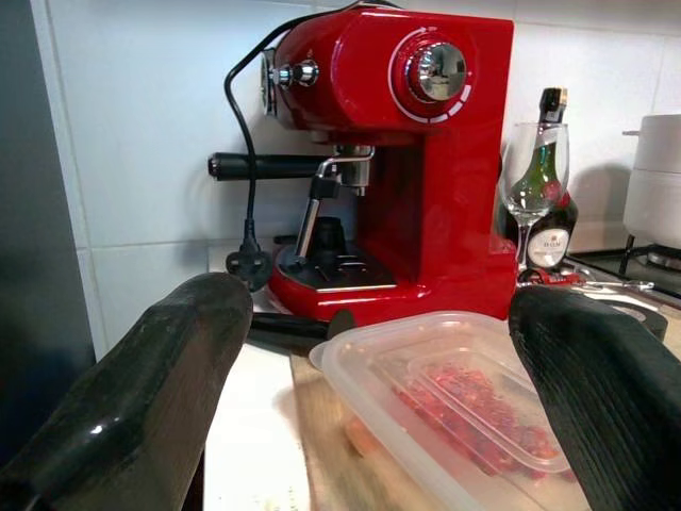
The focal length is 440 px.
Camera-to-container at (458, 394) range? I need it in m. 0.233m
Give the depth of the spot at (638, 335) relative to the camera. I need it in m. 0.068m
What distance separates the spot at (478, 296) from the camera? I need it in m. 0.440m
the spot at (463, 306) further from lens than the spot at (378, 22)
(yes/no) yes
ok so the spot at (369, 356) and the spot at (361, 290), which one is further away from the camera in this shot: the spot at (361, 290)
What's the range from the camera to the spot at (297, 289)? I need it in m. 0.421m
